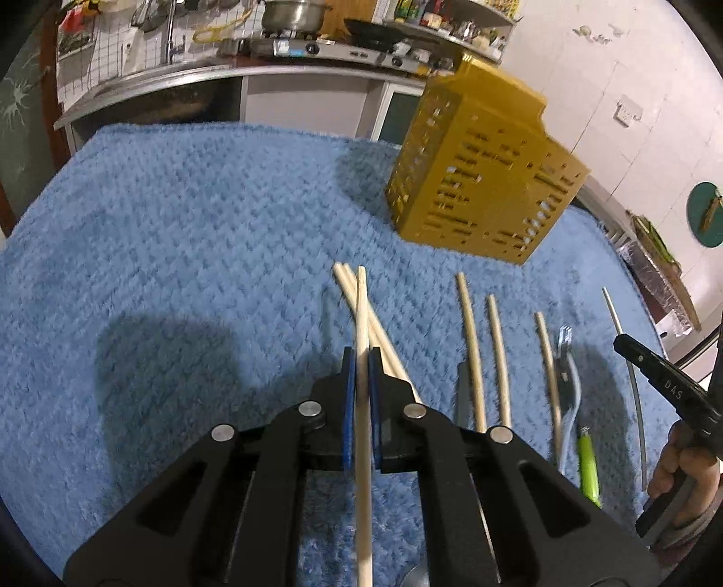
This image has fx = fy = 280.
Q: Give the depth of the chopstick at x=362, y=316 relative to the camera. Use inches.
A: 5.3 in
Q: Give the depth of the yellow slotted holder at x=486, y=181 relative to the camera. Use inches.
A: 7.2 in
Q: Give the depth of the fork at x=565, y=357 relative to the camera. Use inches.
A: 7.8 in
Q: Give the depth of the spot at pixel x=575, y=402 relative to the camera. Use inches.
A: 6.2 in
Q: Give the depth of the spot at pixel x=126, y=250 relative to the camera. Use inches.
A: 6.0 in
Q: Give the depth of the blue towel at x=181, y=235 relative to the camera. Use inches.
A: 6.8 in
